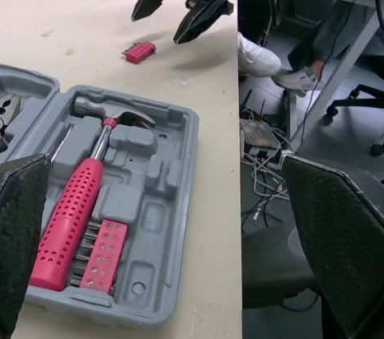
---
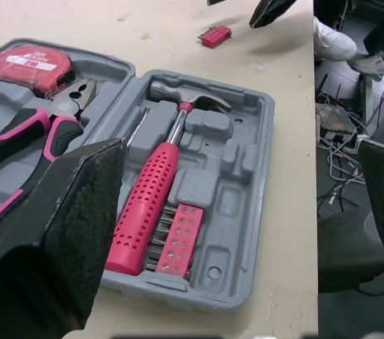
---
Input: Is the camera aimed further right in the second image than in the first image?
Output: No
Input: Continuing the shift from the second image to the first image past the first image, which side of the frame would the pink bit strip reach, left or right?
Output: Left
